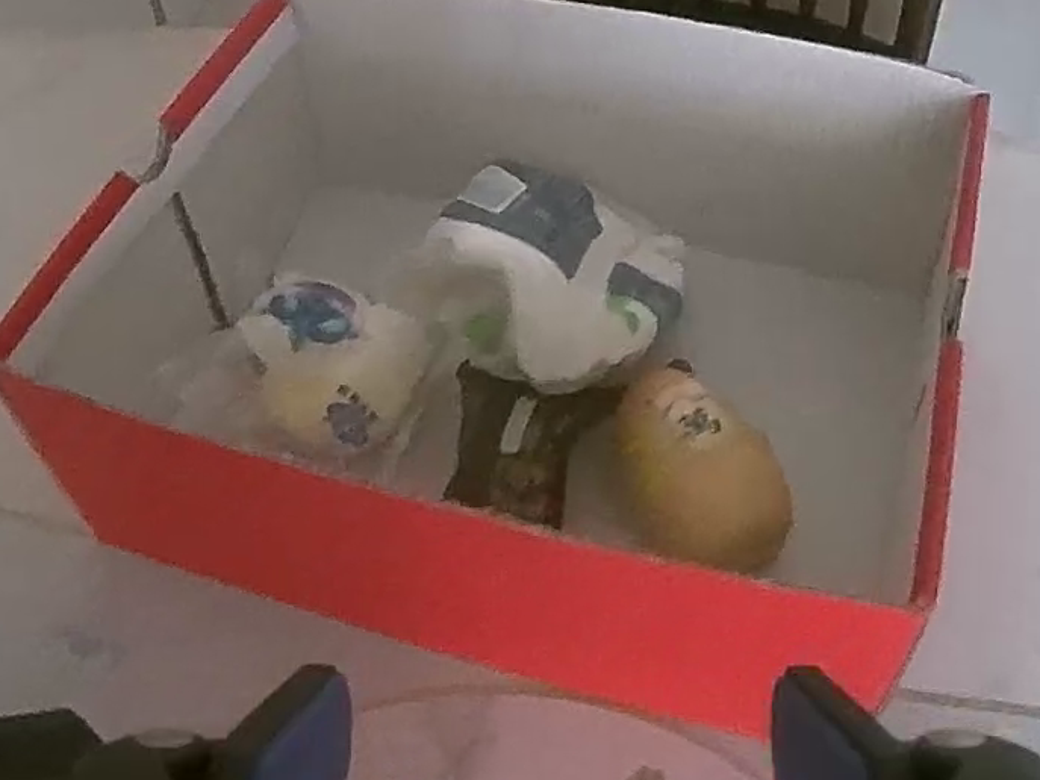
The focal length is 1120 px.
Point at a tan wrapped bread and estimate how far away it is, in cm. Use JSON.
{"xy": [706, 476], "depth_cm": 32.6}
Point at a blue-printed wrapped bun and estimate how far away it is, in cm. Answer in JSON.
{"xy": [335, 377], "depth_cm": 34.1}
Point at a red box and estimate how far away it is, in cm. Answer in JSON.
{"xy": [441, 574], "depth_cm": 29.2}
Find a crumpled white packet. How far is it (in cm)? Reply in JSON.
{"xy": [562, 271], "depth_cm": 32.4}
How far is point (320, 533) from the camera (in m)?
0.29
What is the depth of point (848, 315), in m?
0.42
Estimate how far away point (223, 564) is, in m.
0.34
